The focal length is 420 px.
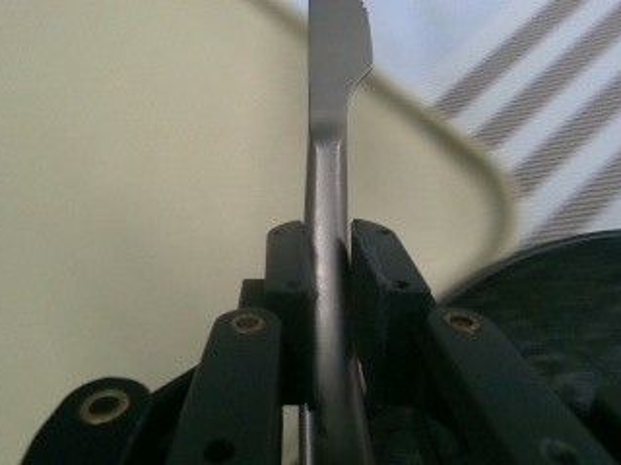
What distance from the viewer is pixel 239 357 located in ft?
0.203

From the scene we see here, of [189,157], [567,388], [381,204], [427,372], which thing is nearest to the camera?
[427,372]

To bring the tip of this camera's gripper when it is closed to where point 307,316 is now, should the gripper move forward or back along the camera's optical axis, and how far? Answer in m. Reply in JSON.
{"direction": "back", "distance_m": 0.037}

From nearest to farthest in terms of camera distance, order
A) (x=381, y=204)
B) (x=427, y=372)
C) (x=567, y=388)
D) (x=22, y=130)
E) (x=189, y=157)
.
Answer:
(x=427, y=372), (x=567, y=388), (x=381, y=204), (x=189, y=157), (x=22, y=130)

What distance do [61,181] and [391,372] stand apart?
0.687 feet

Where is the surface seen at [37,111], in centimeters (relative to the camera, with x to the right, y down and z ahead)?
(-15.8, -7.0, 23.4)

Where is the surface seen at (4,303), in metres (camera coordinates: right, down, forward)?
(-0.152, 0.035, 0.200)

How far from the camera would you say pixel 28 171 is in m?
0.222

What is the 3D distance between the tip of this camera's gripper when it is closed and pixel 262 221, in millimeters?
82

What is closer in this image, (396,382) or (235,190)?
(396,382)

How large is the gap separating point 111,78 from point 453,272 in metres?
0.207

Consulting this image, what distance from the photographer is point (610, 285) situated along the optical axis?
0.467 ft

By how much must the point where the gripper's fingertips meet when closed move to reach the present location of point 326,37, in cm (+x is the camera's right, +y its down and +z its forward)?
(0.2, -6.6, 1.6)

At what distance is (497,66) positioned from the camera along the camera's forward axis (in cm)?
19.4

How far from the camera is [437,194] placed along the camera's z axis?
178 mm

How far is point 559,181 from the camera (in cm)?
17.4

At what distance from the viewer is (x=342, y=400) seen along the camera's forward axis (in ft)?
0.270

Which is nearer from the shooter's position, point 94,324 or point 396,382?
point 396,382

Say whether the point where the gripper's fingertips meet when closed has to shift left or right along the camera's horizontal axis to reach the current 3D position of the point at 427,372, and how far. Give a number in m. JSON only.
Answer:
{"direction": "right", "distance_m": 0.017}

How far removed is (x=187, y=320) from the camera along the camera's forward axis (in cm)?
18.3

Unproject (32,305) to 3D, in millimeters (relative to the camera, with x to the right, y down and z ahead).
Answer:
(-136, 36, 198)

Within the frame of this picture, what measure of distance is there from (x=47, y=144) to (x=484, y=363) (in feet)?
0.808

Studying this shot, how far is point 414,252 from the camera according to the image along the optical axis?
0.569 feet

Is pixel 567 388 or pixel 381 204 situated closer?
pixel 567 388

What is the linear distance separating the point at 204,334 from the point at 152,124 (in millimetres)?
114

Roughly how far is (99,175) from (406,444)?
0.187 meters

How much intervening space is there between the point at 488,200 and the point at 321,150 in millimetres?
93
